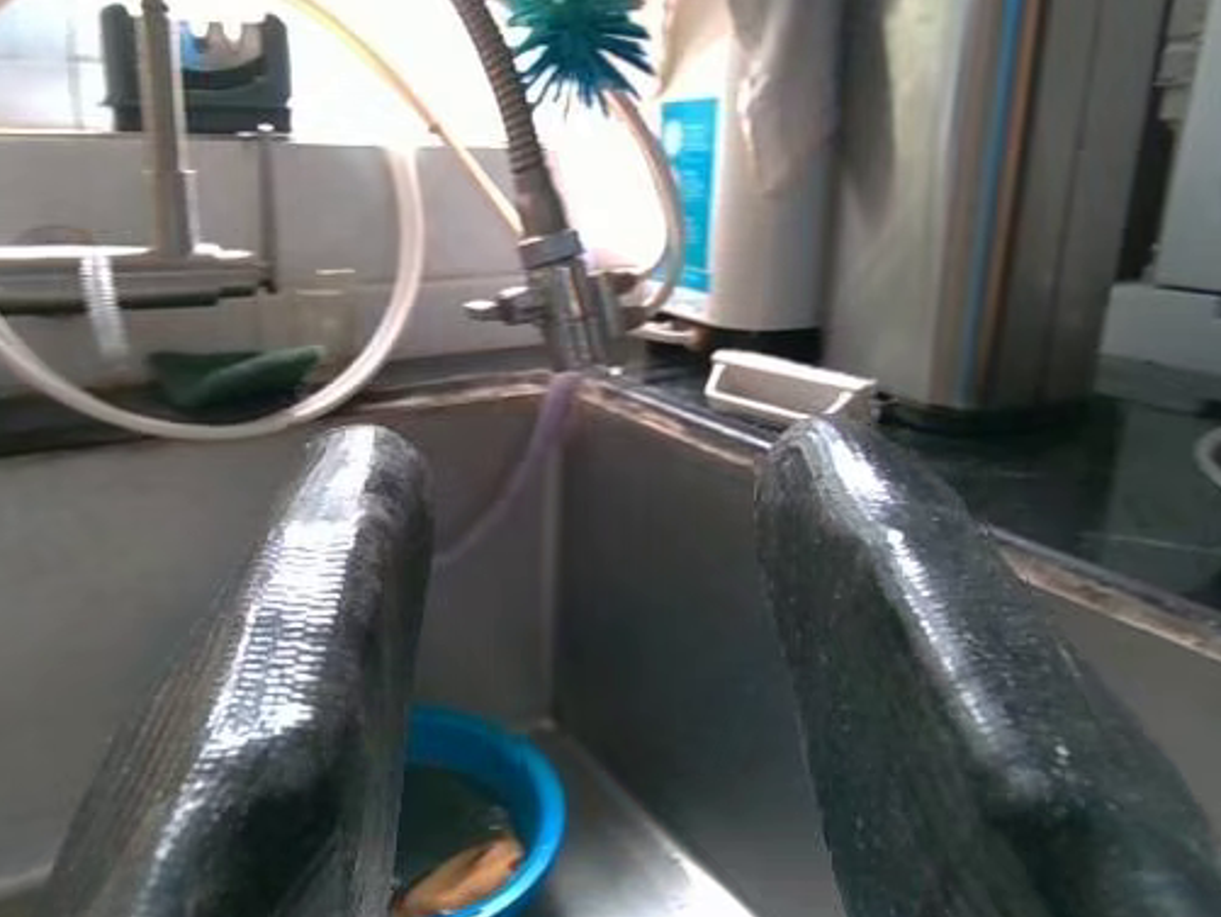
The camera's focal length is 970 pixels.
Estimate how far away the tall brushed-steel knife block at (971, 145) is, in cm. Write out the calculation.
True size: about 12.8 cm
Opposite edges: (843, 124), (1131, 172)
Apparent size = sqrt((1131 - 843)^2 + (172 - 124)^2) = 292 px
Distance = focal length * true size / apparent size = 970 * 12.8 / 292 = 42.5 cm
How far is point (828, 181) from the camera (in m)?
0.48
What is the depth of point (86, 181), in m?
0.47
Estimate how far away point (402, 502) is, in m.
0.09
